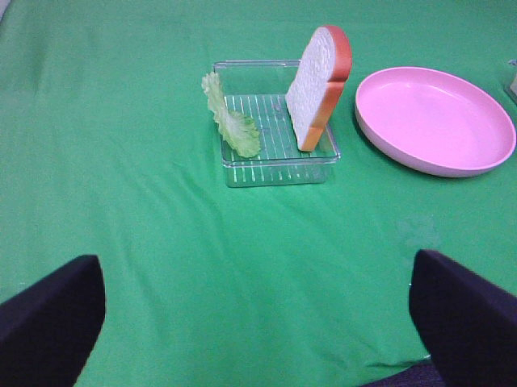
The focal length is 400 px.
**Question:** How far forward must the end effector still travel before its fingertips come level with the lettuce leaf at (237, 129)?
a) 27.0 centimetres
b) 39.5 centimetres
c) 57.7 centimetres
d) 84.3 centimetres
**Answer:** b) 39.5 centimetres

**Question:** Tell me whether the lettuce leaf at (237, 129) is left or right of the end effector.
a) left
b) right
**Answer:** a) left

